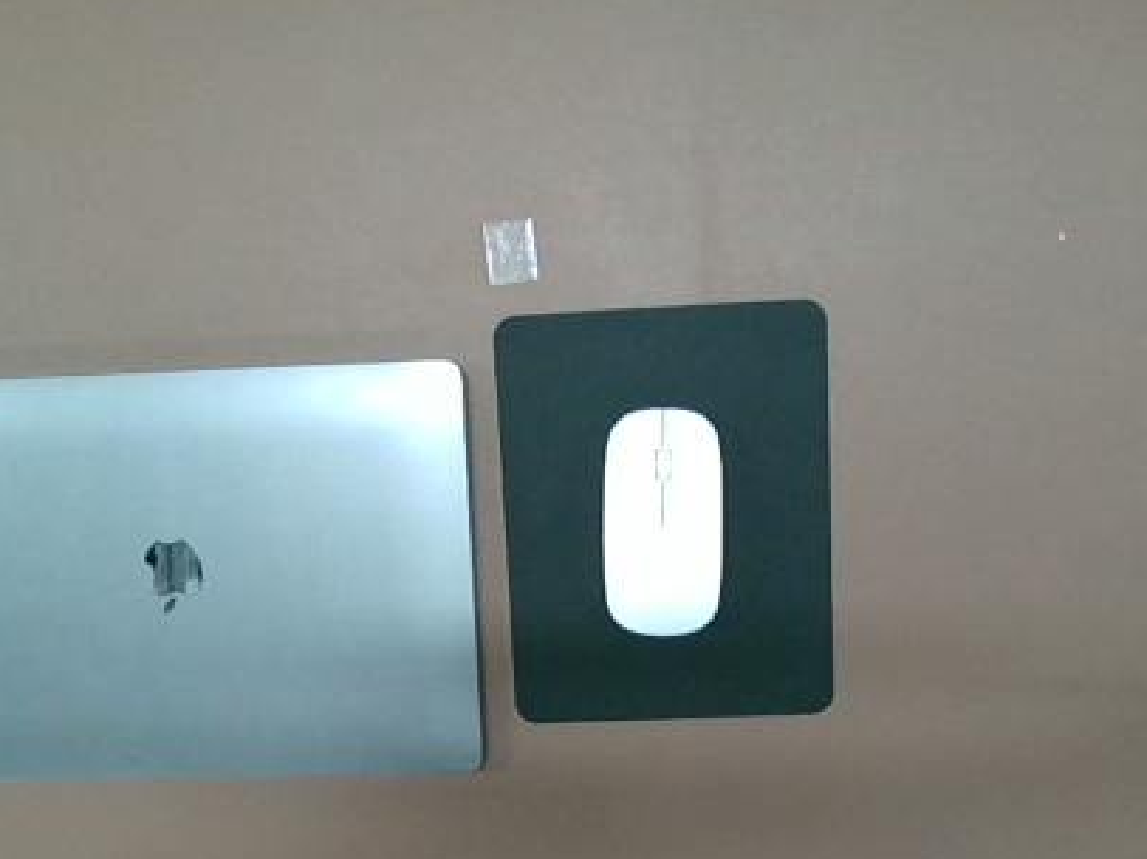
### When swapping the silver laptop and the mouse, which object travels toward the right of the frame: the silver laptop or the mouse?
the silver laptop

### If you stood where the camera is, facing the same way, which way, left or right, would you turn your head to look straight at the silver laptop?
left

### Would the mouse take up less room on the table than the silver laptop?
yes

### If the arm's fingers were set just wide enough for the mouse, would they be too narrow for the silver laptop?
yes

